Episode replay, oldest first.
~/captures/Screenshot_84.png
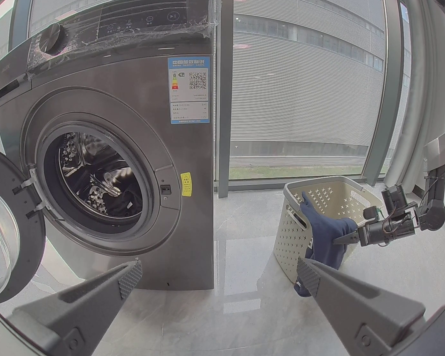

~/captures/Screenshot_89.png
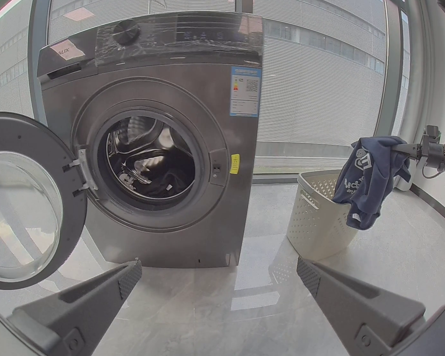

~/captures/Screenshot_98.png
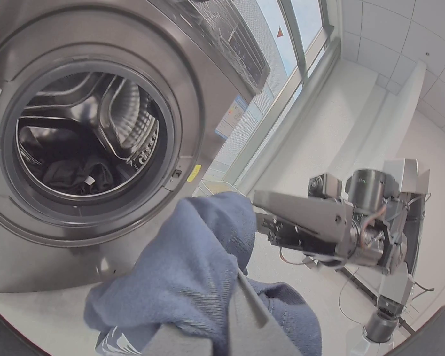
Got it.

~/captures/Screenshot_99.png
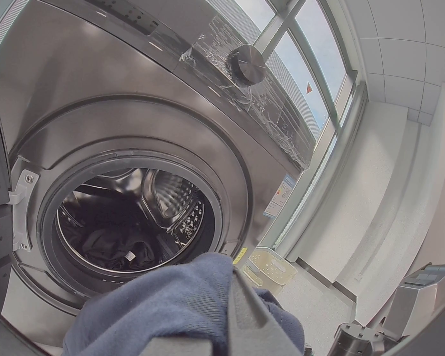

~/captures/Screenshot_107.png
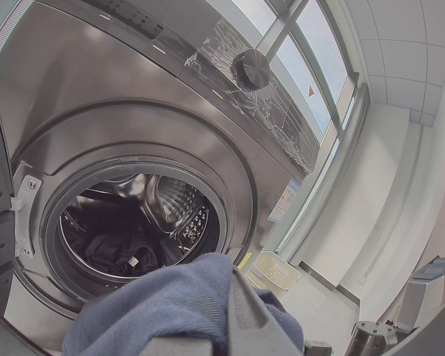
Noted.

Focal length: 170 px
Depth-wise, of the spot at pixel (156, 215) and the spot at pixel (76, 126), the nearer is the spot at pixel (76, 126).
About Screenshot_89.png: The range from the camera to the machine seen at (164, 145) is 61.7 centimeters.
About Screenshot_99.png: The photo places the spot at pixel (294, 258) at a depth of 195.7 centimeters.
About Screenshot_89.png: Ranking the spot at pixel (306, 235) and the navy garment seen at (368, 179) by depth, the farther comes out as the spot at pixel (306, 235).
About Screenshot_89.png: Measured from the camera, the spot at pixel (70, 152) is 33.8 centimeters away.
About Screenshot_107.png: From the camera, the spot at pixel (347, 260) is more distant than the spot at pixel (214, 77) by 141.2 centimeters.
